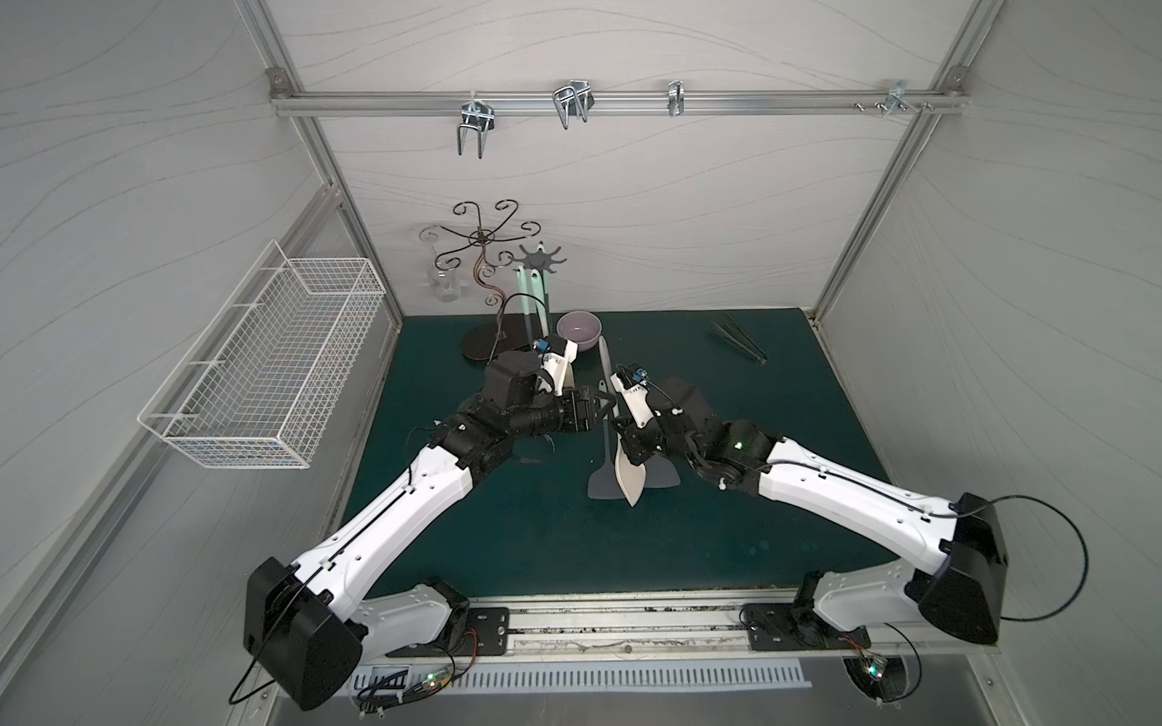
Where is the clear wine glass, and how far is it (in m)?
(441, 281), 1.007 m
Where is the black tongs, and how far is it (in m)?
(751, 349), 1.159 m
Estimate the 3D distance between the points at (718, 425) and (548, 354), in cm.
26.0
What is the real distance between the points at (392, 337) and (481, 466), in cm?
84.5
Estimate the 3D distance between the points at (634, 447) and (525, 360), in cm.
21.5
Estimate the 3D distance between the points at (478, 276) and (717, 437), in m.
0.67
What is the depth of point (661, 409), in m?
0.56
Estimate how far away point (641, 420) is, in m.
0.66
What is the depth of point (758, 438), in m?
0.54
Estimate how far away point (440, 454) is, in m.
0.52
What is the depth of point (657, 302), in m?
1.20
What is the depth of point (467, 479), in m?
0.51
